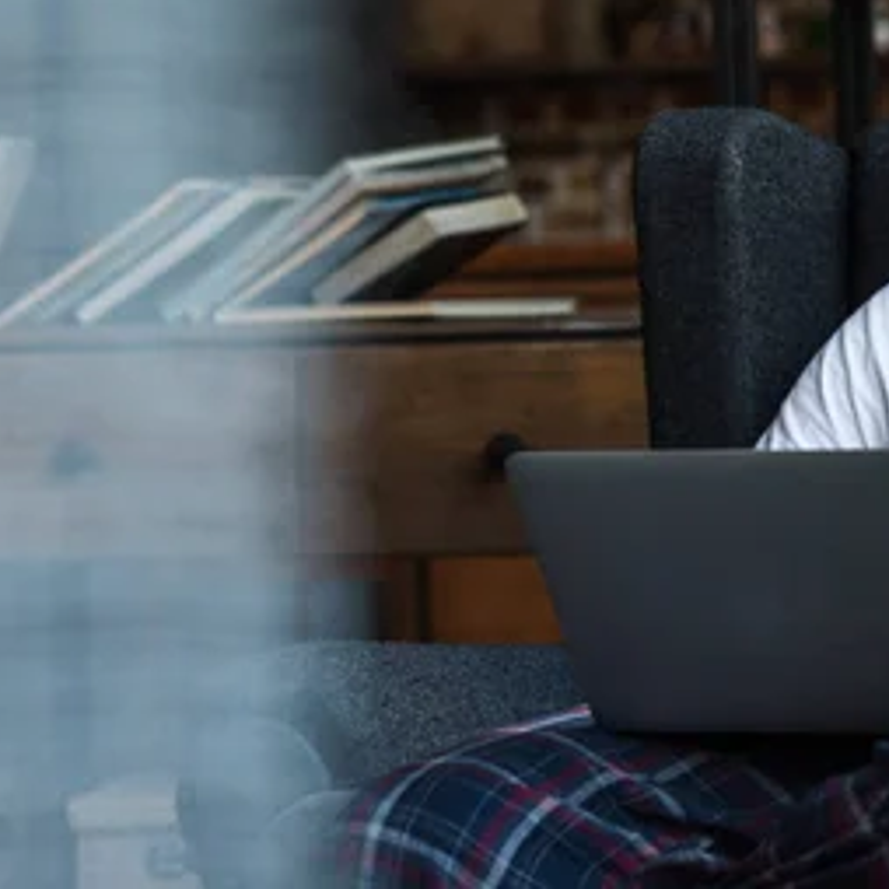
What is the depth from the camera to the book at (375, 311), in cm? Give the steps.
Edge pixels: (217, 316), (579, 306)
Physical size parallel to the image plane ~ 38.1 cm
Apparent size = sqrt((579 - 217)**2 + (316 - 306)**2) = 362 px
Focal length ~ 2870 px
Depth = focal length * physical size / apparent size = 2870 * 38.1 / 362 = 302.1 cm
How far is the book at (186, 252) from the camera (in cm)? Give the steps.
Edge pixels: (77, 323), (286, 182)
Physical size parallel to the image plane ~ 27.1 cm
Apparent size = sqrt((286 - 77)**2 + (323 - 182)**2) = 252 px
Depth = focal length * physical size / apparent size = 2870 * 27.1 / 252 = 308.6 cm
